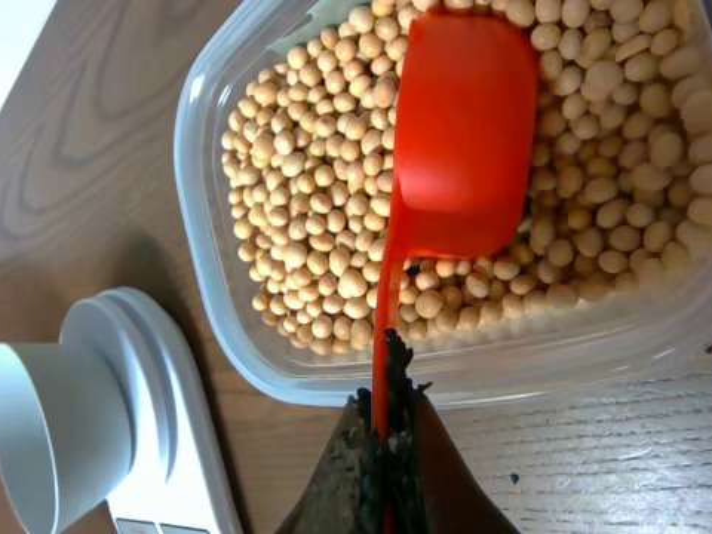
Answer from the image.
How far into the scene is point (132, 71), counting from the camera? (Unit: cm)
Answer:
32.3
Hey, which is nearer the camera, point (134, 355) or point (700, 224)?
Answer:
point (700, 224)
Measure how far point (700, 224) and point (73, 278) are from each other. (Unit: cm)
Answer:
46.1
